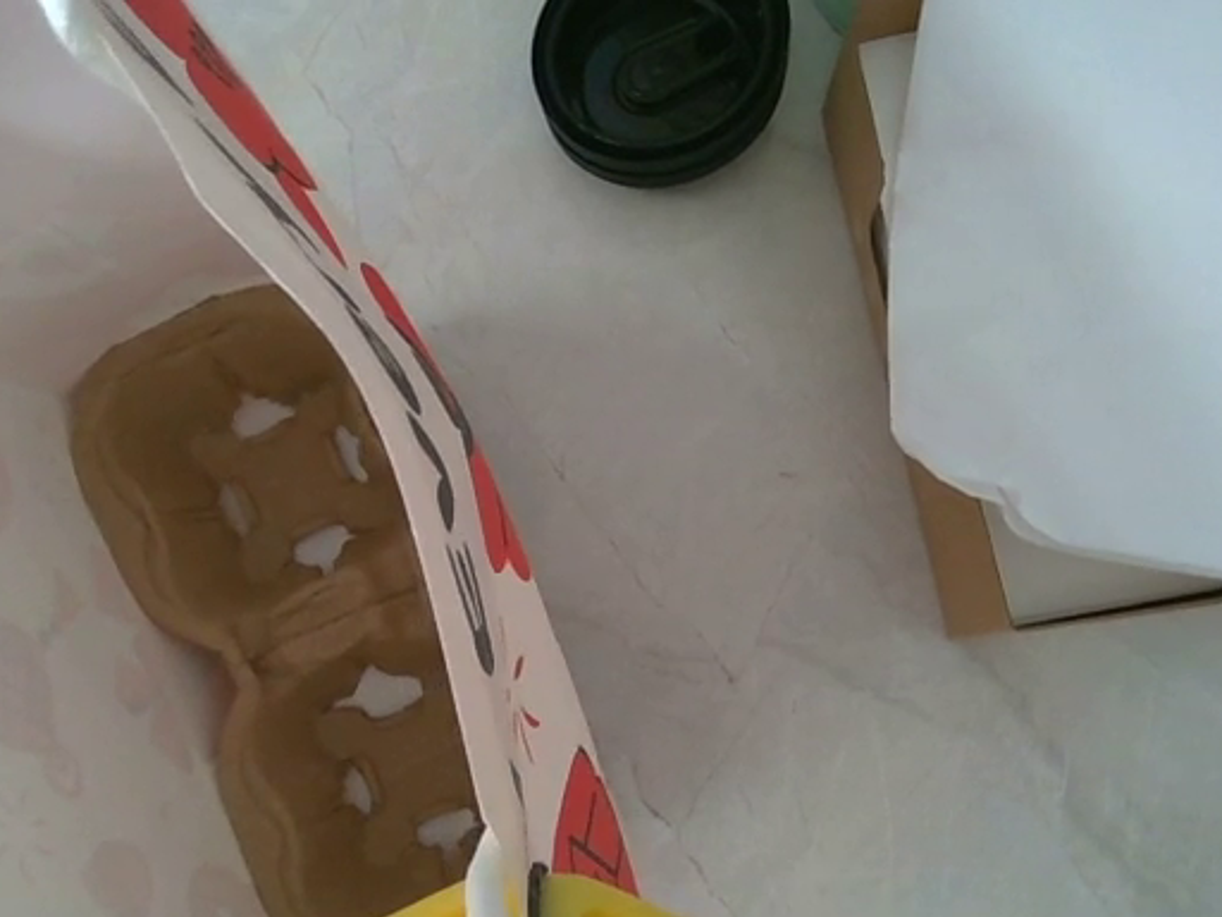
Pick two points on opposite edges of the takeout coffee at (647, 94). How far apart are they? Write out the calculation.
Actual size ≈ 8.6 cm
Edges: (538, 94), (781, 94)
Size in the image = 781 - 538 = 243 px
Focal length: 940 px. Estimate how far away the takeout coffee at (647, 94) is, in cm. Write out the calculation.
Depth = focal length × actual size / size in the image = 940 × 8.6 / 243 = 33.3 cm
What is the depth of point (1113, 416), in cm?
27.2
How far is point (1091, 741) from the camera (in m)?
0.314
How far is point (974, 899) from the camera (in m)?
0.313
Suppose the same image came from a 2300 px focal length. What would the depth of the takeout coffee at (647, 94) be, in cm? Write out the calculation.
Depth = focal length × actual size / size in the image = 2300 × 8.6 / 243 = 81.4 cm
